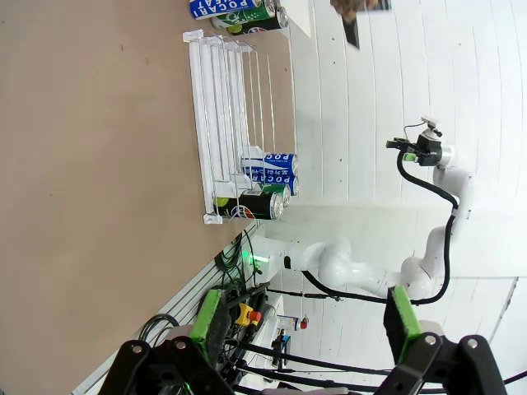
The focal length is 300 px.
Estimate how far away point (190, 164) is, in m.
0.544
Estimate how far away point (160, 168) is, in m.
0.465
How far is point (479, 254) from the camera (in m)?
1.787
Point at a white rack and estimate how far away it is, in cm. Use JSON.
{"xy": [216, 55], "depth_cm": 58.1}
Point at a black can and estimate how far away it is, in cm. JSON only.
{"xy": [258, 205], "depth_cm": 56.4}
